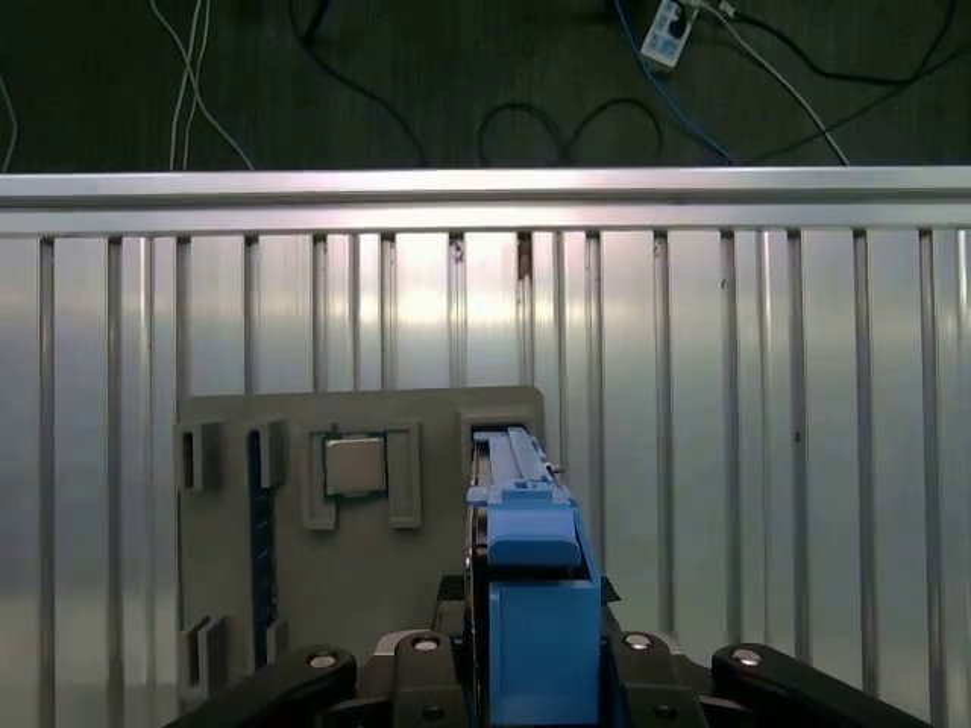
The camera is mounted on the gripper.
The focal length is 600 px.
If the disk and the small silver chip at pixel x=354, y=463 got mixed up and traded places, where would the small silver chip at pixel x=354, y=463 sit relative to the disk afterward, left or right?
right
In a vertically flipped version of this photo, is the tray at pixel x=228, y=607 on the right or left?
left
If the arm is centered on the disk and needs to be centered on the small silver chip at pixel x=354, y=463, does it move left or right in the camera view?
left
Someone ordered these by distance from the lens, farthest first: the disk, then the small silver chip at pixel x=354, y=463. Is that wrong or correct?
wrong
